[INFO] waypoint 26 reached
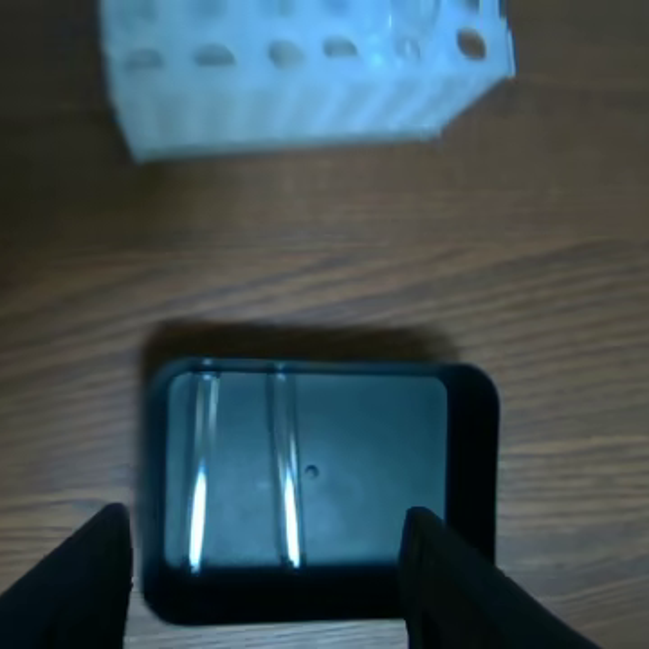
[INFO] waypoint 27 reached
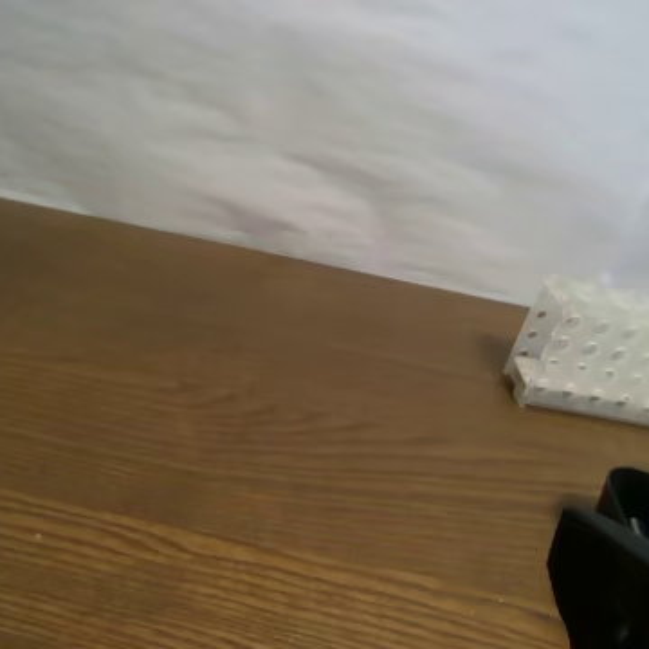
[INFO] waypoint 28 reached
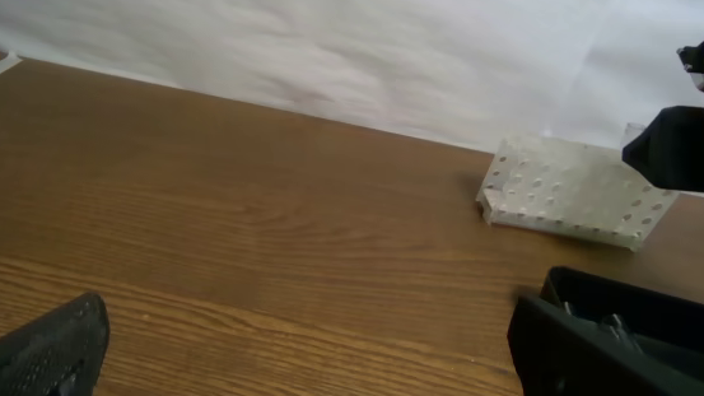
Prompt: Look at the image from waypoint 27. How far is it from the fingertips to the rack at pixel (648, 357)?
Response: It's 44.9cm.

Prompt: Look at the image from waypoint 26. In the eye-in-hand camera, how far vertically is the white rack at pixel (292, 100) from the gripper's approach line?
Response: I'd say 4.5cm up.

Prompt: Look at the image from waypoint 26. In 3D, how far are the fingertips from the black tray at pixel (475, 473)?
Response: My estimate: 25.6cm.

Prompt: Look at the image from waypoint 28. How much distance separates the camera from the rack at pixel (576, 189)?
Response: I'd estimate 43.9cm.

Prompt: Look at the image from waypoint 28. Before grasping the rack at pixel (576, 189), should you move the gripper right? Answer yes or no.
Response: Yes.

